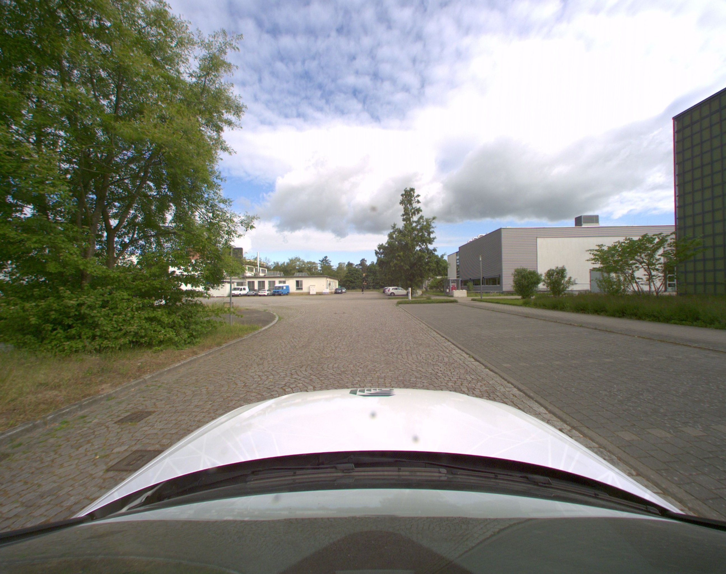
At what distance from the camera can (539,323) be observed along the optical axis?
9811 millimetres

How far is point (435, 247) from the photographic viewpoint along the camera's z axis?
34400 millimetres

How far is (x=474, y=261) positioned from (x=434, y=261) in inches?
617

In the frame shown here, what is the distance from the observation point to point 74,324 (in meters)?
4.92

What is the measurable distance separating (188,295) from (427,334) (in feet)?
24.6

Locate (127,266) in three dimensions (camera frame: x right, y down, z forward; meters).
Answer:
(-5.56, -0.43, 6.29)

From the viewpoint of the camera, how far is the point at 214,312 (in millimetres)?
8332

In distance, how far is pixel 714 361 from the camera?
4.70 m

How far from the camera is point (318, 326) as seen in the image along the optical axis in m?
10.9

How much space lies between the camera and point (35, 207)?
5211 mm

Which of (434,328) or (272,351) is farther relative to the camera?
(434,328)

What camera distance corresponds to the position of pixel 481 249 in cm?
4173

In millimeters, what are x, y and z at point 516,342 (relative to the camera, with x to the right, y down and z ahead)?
(3754, 1427, 6875)

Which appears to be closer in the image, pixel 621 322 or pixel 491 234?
pixel 621 322

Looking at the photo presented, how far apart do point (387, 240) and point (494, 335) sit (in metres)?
25.4

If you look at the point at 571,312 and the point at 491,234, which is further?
the point at 491,234

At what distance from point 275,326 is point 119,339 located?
5960 mm

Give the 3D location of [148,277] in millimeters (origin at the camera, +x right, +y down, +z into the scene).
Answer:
(-4613, -156, 5716)

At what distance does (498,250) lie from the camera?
1423 inches

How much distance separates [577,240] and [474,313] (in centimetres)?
3063

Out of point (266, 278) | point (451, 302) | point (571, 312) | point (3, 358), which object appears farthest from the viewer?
point (266, 278)

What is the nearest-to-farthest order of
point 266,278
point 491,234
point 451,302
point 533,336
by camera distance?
1. point 533,336
2. point 451,302
3. point 491,234
4. point 266,278

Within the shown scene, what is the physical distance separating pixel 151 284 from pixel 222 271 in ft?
4.76
